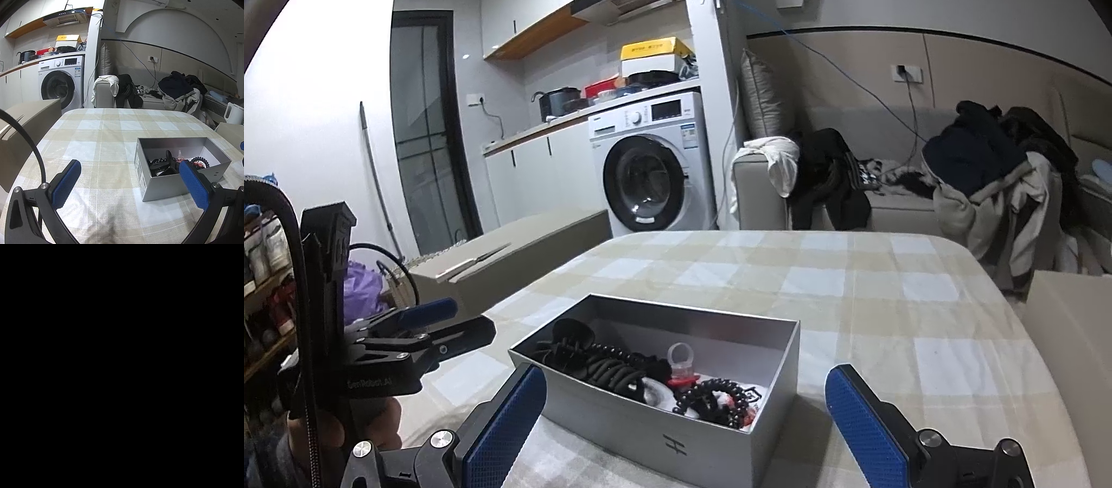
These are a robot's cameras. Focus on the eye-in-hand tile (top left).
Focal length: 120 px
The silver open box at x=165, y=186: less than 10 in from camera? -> yes
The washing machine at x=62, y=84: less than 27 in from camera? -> no
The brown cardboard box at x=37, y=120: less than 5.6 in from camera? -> no
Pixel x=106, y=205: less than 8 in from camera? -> yes
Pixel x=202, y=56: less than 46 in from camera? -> no
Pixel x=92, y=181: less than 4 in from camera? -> no
